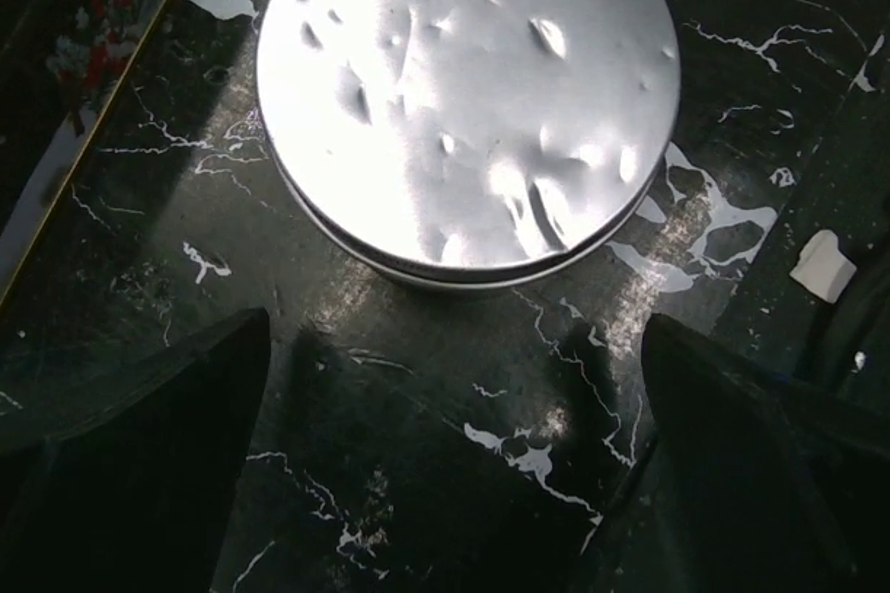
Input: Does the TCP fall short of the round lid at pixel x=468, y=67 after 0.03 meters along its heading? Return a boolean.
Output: false
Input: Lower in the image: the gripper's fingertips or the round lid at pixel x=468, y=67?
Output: the gripper's fingertips
